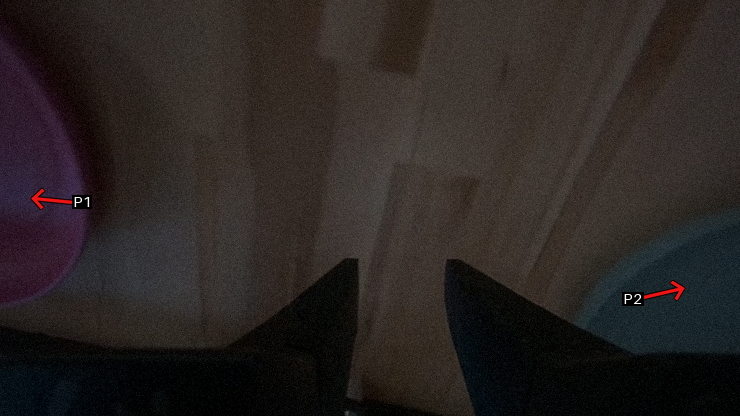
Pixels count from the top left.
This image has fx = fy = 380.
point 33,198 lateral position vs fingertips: left: 7.7 inches
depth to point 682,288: 8.1 inches
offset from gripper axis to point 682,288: right: 6.4 inches and down: 2.2 inches
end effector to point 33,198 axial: 3.8 inches
